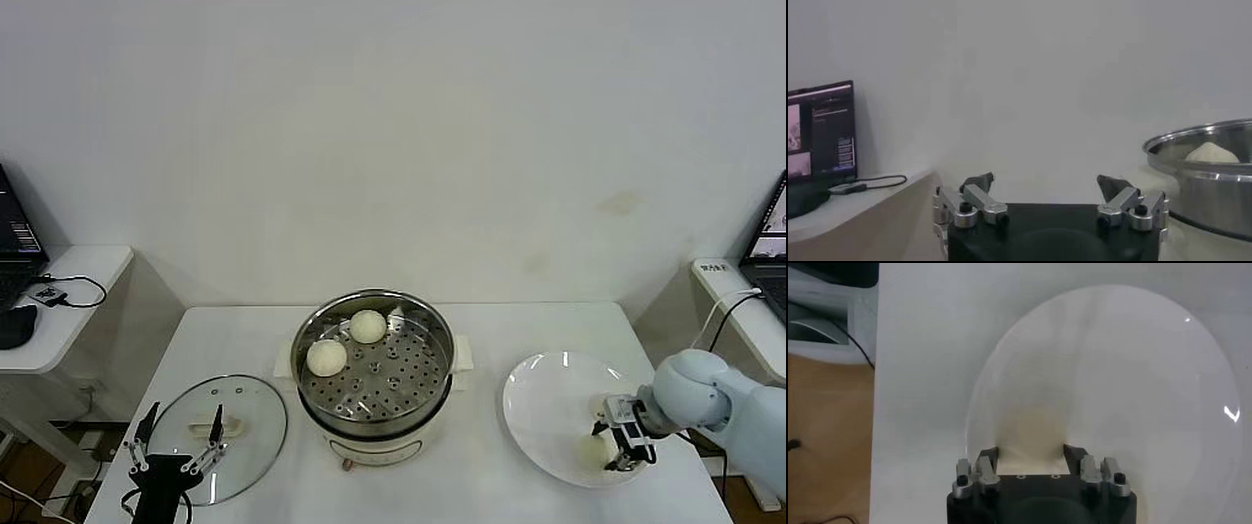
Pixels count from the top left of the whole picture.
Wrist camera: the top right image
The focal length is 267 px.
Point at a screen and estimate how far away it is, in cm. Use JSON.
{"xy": [812, 141], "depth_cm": 67.8}
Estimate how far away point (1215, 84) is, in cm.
61.9
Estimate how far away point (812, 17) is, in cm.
72.3
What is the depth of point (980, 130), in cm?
68.3
